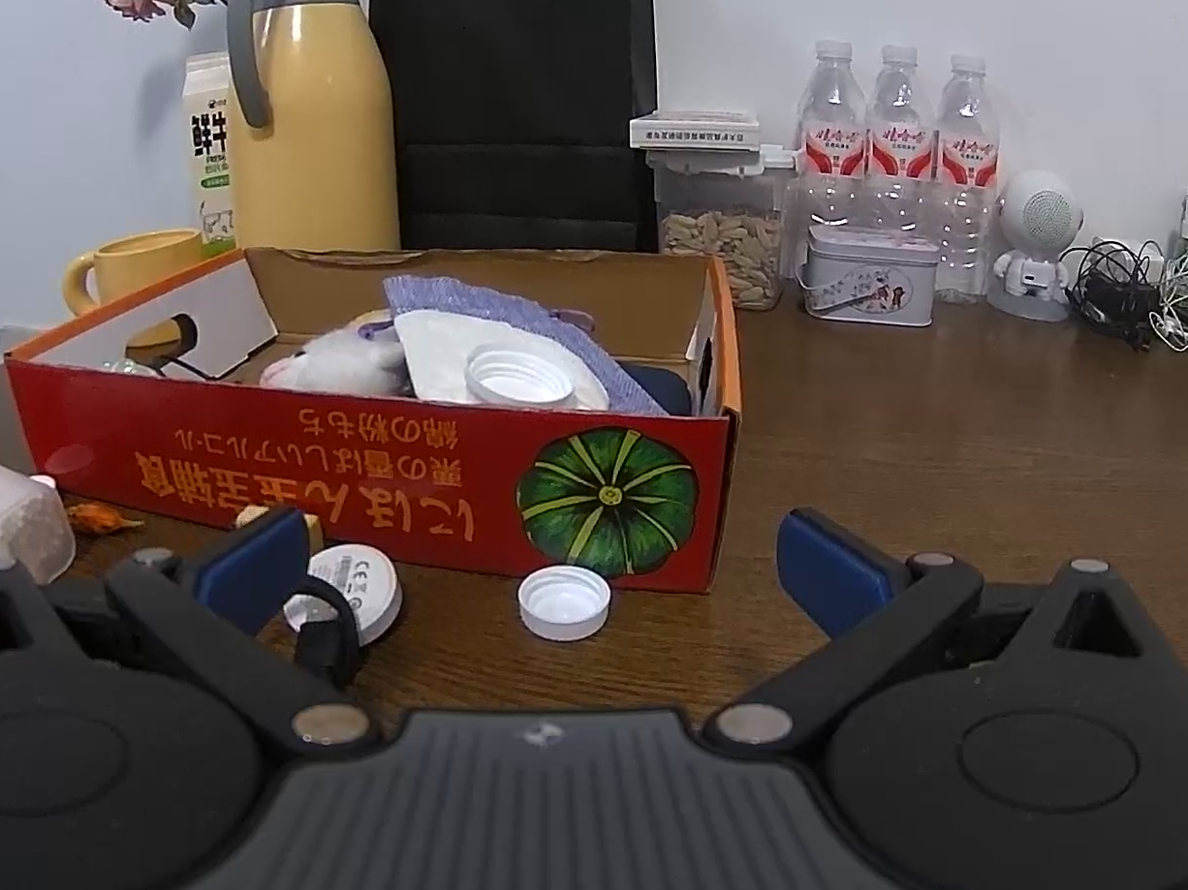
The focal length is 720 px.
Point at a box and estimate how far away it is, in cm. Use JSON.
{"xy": [434, 484], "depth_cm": 23.9}
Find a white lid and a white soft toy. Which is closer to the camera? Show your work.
White lid: pixel (563, 602), depth ≈ 22.4 cm
White soft toy: pixel (359, 358), depth ≈ 28.9 cm
Depths: 22.4 < 28.9
Closer to the camera: white lid
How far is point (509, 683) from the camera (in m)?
0.201
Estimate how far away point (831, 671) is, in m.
0.063
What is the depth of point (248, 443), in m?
0.250
